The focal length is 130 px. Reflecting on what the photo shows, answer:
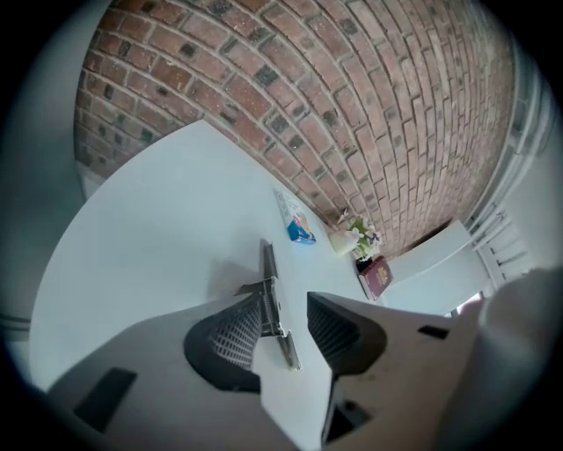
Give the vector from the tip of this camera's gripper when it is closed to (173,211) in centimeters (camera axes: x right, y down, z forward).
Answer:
(-12.3, -6.7, 0.6)

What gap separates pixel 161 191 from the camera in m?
0.112

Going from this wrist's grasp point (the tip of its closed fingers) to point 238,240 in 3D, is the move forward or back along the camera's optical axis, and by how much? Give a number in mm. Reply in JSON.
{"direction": "forward", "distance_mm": 60}

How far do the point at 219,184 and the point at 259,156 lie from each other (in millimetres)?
196

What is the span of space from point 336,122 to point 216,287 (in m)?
0.422

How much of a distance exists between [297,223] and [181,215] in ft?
0.719

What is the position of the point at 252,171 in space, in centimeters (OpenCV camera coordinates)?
(-7.3, -12.9, 30.0)

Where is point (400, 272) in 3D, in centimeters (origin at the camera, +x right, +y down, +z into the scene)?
(117.6, 47.8, 102.3)

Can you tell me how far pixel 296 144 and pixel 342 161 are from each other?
0.163 metres

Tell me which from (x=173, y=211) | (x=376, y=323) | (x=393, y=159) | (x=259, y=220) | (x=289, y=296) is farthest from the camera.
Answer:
(x=393, y=159)

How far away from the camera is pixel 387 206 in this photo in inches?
22.45

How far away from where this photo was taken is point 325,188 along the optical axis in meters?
0.452

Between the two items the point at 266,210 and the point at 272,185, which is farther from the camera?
the point at 272,185

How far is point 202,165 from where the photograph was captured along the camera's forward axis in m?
0.180

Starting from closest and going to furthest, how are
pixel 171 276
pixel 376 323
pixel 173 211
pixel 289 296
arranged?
pixel 376 323 < pixel 171 276 < pixel 173 211 < pixel 289 296

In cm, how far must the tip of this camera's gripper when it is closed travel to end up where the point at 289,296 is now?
9.6

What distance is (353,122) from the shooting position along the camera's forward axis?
0.280m

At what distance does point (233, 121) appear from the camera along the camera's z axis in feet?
0.847

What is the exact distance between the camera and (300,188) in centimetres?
44.4

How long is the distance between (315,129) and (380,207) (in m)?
0.512

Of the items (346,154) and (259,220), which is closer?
(259,220)

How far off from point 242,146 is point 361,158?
36.5 cm

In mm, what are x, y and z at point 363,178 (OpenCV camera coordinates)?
(297, -172, 429)

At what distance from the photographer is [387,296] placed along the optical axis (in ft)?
4.224

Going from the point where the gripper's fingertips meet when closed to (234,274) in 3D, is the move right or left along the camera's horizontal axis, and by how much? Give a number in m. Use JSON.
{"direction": "left", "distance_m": 0.063}

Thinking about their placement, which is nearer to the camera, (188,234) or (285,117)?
(188,234)

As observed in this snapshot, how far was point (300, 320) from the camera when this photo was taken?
177 millimetres
